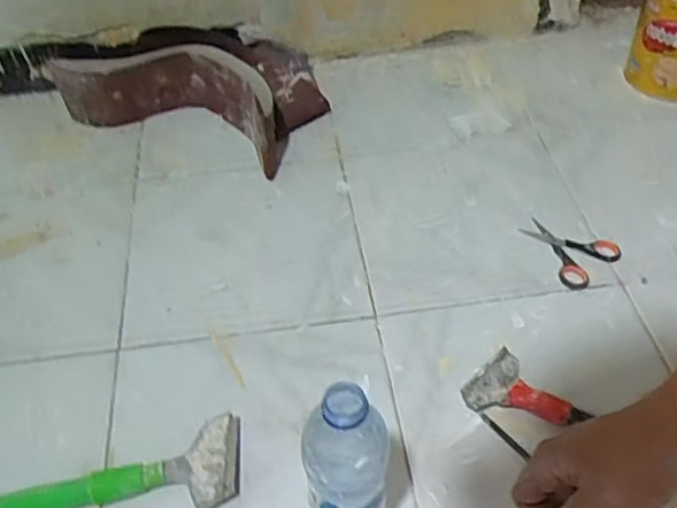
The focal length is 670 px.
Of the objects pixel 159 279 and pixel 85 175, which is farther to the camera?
pixel 85 175

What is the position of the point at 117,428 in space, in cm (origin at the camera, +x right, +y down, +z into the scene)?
(-23.0, 18.2, 69.8)

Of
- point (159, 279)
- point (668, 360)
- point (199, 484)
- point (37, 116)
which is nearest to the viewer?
point (199, 484)

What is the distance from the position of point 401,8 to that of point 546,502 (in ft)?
2.922

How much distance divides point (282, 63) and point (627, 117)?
1.851 feet

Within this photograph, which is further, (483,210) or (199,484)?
(483,210)

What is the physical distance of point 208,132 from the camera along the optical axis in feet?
3.494

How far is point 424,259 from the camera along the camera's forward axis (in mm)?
849

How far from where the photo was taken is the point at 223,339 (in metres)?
0.778

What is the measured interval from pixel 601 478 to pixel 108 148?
88.3 centimetres

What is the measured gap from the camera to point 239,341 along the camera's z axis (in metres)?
0.774

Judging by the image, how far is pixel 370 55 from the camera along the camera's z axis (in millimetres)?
1192

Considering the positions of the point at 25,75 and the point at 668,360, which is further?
the point at 25,75

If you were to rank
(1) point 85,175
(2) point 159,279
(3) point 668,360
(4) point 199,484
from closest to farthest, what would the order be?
(4) point 199,484, (3) point 668,360, (2) point 159,279, (1) point 85,175

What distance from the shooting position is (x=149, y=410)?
71.6cm

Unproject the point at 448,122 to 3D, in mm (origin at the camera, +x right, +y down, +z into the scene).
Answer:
(173, -206, 1046)

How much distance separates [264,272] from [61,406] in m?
0.278

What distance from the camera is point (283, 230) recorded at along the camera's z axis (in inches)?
35.49

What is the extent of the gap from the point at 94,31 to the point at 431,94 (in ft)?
1.854

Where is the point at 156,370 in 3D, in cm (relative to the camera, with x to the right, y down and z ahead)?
(-20.5, 13.2, 75.5)

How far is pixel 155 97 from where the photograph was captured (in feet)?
3.550

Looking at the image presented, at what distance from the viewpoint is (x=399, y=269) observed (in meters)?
0.841

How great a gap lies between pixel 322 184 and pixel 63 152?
0.411m
